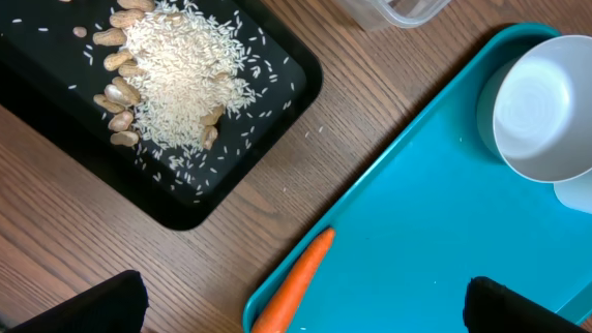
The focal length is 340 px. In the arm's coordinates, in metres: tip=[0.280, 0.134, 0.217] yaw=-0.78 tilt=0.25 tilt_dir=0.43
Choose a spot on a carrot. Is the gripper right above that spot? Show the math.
Carrot: pixel (271, 324)
Where the gripper would land: (283, 153)
Gap right in the picture ≈ -0.013 m
Gap up in the picture ≈ -0.160 m
Picture right, in the arm's axes = (cos(yaw), sin(yaw)) = (cos(-0.78), sin(-0.78)) = (0.711, -0.703)
Picture up, in the arm's axes = (-sin(yaw), cos(yaw)) = (0.703, 0.711)
Move = gap right × picture right + gap up × picture up = -0.013 × (0.711, -0.703) + (-0.160) × (0.703, 0.711) = (-0.122, -0.105) m
New position = tip + move = (0.280, 0.134) + (-0.122, -0.105) = (0.158, 0.029) m
Distance to move = √((-0.122)² + (-0.105)²) = 0.161 m
Lined up (within 0.02 m)? 0.161 ≥ 0.02, so no
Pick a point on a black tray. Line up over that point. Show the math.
Black tray: pixel (32, 60)
Where the gripper would land: (283, 153)
Gap right in the picture ≈ -0.208 m
Gap up in the picture ≈ 0.080 m
Picture right, in the arm's axes = (cos(yaw), sin(yaw)) = (cos(-0.78), sin(-0.78)) = (0.711, -0.703)
Picture up, in the arm's axes = (-sin(yaw), cos(yaw)) = (0.703, 0.711)
Move = gap right × picture right + gap up × picture up = -0.208 × (0.711, -0.703) + 0.080 × (0.703, 0.711) = (-0.092, 0.203) m
New position = tip + move = (0.280, 0.134) + (-0.092, 0.203) = (0.188, 0.337) m
Distance to move = √((-0.092)² + 0.203²) = 0.223 m
Lined up to begin with (within 0.02 m)? 0.223 ≥ 0.02, so no
